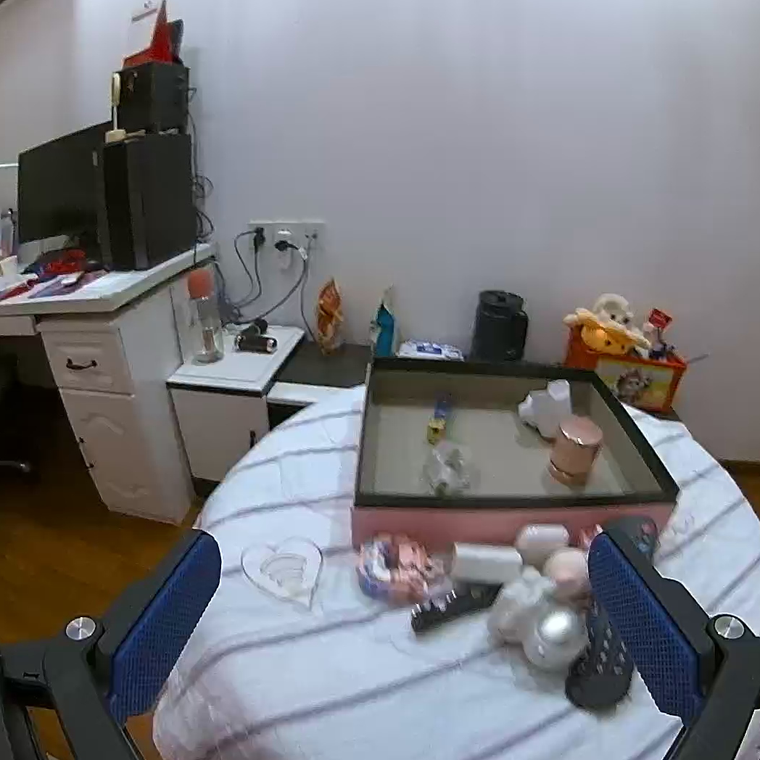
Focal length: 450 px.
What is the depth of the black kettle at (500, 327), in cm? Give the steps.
True span ≈ 14.5 cm
Edges: (475, 323), (526, 331)
Span in the image = √((526 - 475)² + (331 - 323)²) = 52 px
Distance from the camera = focal length × true span / span in the image = 450 × 14.5 / 52 = 125.5 cm
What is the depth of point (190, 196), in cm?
112.1
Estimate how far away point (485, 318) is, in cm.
120.5
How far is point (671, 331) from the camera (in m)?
1.272
